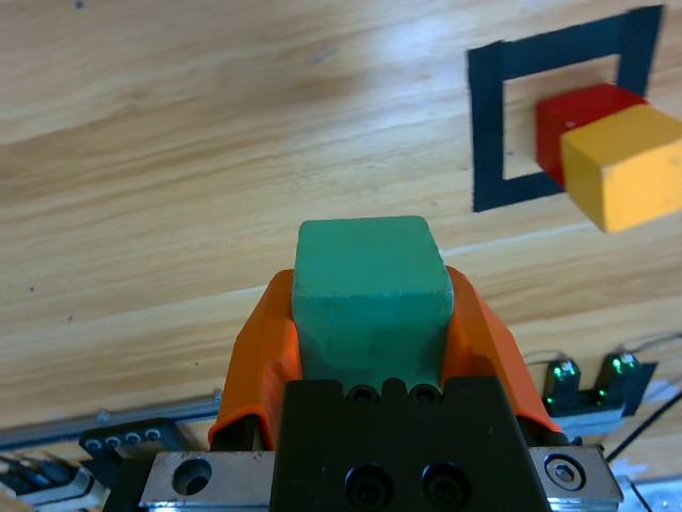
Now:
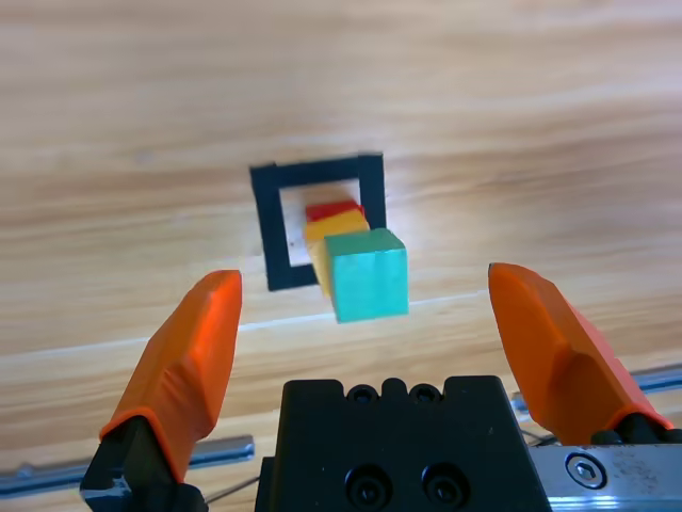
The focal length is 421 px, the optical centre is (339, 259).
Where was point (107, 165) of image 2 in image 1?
[277, 72]
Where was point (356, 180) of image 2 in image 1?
[615, 57]
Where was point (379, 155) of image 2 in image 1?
[658, 6]
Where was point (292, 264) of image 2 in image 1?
[507, 177]
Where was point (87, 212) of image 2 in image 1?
[257, 138]
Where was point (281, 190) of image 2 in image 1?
[507, 82]
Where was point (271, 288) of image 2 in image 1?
[476, 208]
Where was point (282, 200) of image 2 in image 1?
[506, 94]
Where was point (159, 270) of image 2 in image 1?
[344, 199]
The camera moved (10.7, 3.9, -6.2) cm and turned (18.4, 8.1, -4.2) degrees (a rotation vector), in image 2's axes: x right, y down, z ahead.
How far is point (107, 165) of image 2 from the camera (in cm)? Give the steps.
In image 1: (277, 72)
Lens distortion: small
Corrected for the turn = (277, 72) rotated by (-18.4, -8.1, 4.2) degrees = (231, 209)
Parallax in x = 231 - 107 = 124 px
Pixels from centre = 231 - 339 = -108 px
Depth = (focal length · move right - pixels from centre · move ahead) / parallax = (421 · 10.7 - (-108) · (-6.2)) / 124 = (4504.7 - 669.6) / 124 = 3835.1 / 124 = 30.9 cm
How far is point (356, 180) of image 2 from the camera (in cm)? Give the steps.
In image 1: (615, 57)
Lens distortion: small
Corrected for the turn = (615, 57) rotated by (-18.4, -8.1, 4.2) degrees = (526, 229)
Parallax in x = 526 - 356 = 170 px
Pixels from centre = 526 - 339 = 187 px
Depth = (focal length · move right - pixels from centre · move ahead) / parallax = (421 · 10.7 - 187 · (-6.2)) / 170 = (4504.7 - (-1159.4)) / 170 = 5664.1 / 170 = 33.3 cm
